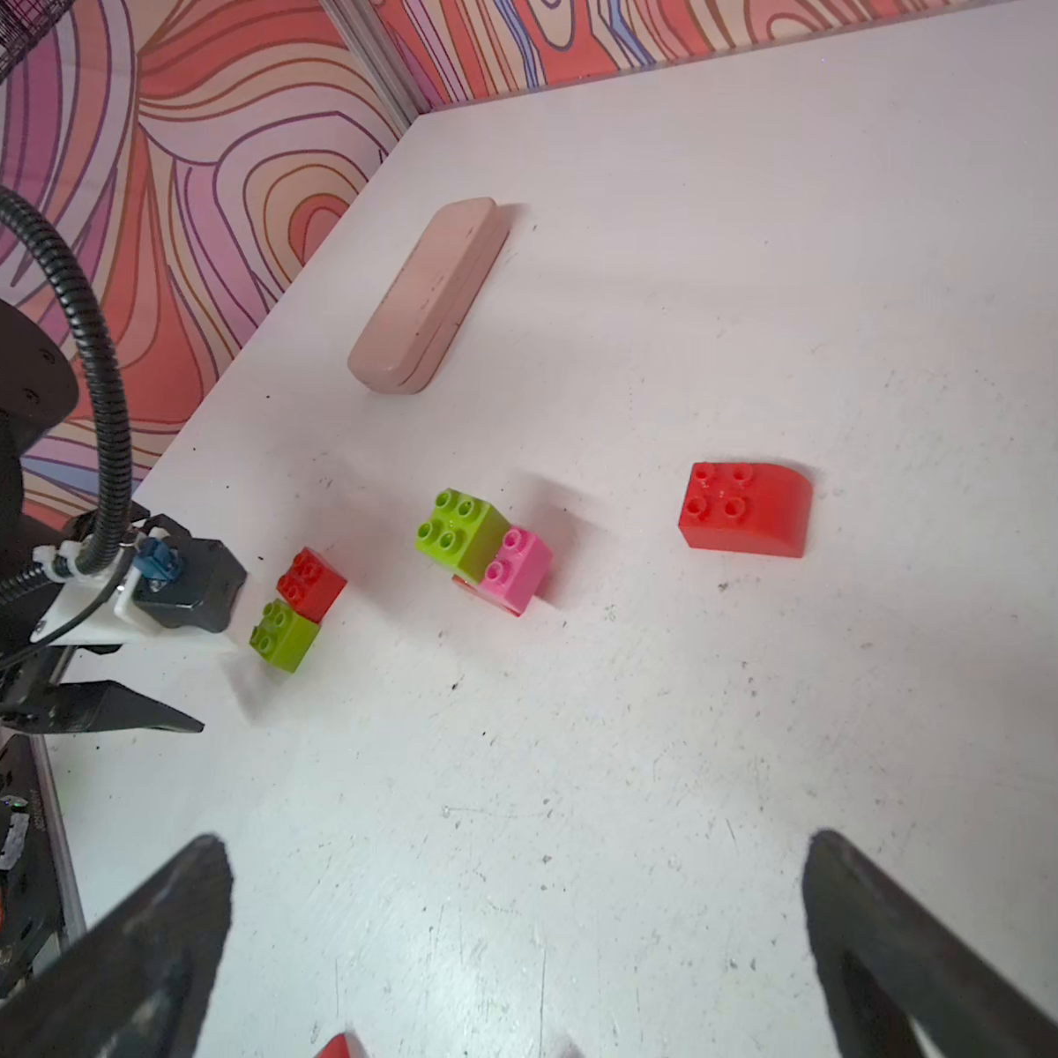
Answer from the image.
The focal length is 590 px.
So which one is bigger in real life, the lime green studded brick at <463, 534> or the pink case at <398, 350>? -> the pink case
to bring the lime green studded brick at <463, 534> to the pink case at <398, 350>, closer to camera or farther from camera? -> farther
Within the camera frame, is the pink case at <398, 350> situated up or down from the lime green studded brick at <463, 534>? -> up
